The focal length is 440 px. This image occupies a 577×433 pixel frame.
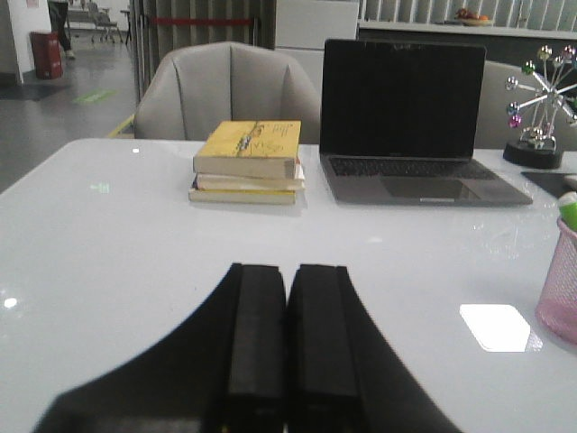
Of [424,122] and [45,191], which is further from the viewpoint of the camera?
[424,122]

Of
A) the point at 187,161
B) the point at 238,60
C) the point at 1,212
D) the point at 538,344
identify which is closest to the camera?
the point at 538,344

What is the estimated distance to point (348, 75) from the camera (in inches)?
31.67

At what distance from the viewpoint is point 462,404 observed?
1.076 ft

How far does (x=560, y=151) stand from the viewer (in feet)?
2.850

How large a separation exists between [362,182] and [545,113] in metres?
0.423

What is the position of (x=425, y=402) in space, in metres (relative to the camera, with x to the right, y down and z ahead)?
(0.021, 0.032, 0.069)

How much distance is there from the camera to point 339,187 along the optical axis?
692mm

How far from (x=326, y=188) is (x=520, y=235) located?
0.281 m

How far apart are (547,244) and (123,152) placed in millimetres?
695

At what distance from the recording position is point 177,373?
69 millimetres

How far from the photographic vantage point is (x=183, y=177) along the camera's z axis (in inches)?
28.46

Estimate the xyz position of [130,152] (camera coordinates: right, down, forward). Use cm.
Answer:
(-29.4, -8.2, 82.2)

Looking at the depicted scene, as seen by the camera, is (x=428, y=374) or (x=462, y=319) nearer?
(x=428, y=374)

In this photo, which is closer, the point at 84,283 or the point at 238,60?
the point at 84,283

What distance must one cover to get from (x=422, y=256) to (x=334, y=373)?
47.6cm

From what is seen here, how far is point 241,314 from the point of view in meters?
0.093

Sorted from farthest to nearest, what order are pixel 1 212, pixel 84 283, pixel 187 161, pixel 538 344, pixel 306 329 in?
pixel 187 161 → pixel 1 212 → pixel 84 283 → pixel 538 344 → pixel 306 329

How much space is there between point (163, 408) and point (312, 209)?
57.4 centimetres

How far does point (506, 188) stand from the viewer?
2.371 ft

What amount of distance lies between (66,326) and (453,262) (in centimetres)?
40.6

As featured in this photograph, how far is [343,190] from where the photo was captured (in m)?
0.678

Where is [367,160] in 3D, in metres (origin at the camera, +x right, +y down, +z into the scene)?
(0.145, -0.067, 0.819)
